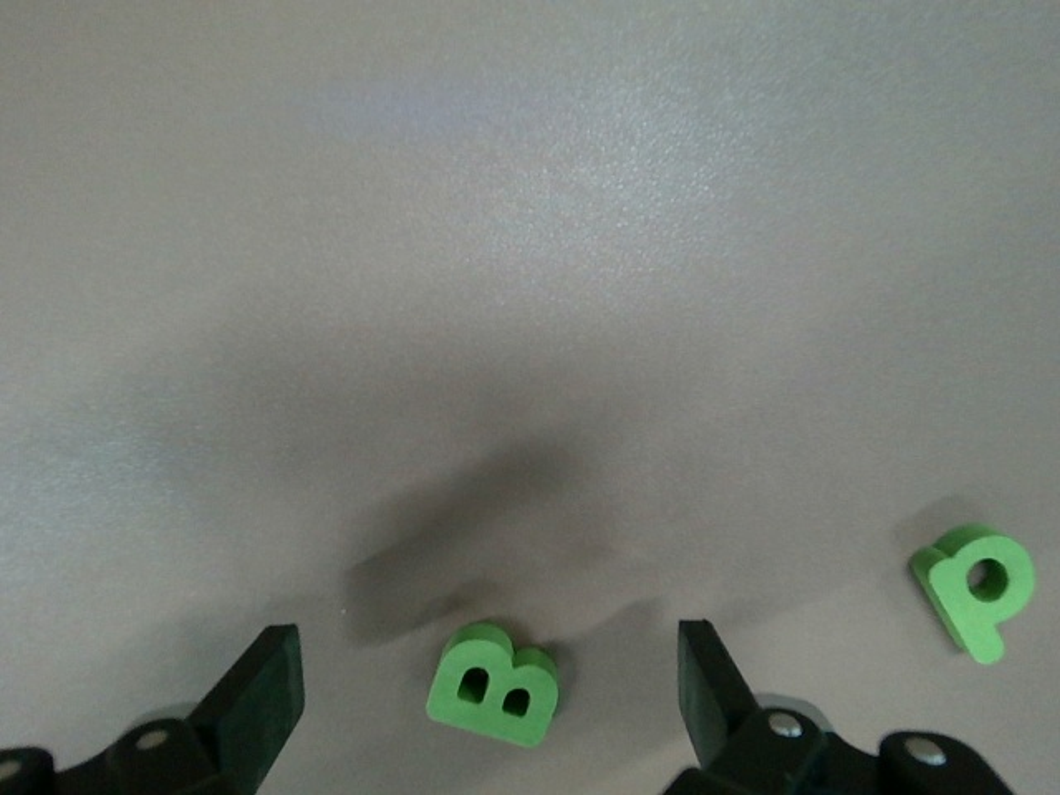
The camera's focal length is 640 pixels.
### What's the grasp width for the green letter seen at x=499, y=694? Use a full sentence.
A gripper closing on the green letter seen at x=499, y=694 needs an opening of about 31 mm.

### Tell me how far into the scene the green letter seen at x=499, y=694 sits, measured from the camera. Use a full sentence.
The camera is separated from the green letter seen at x=499, y=694 by 159 mm.

